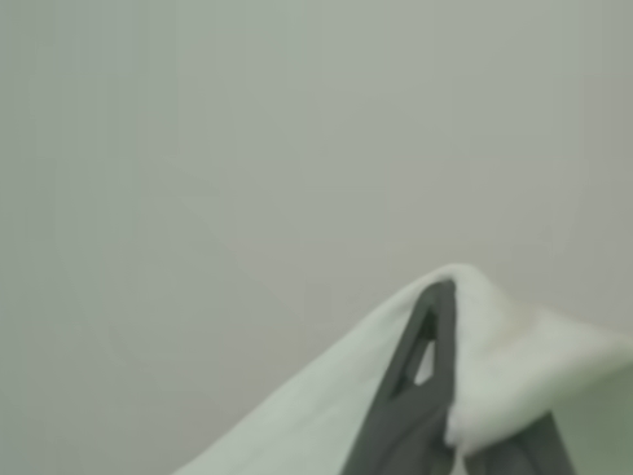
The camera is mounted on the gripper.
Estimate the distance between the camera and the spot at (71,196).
0.500 meters
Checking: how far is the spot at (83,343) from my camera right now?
0.505 meters
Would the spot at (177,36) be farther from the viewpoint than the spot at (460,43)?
yes
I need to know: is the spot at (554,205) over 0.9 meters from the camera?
no
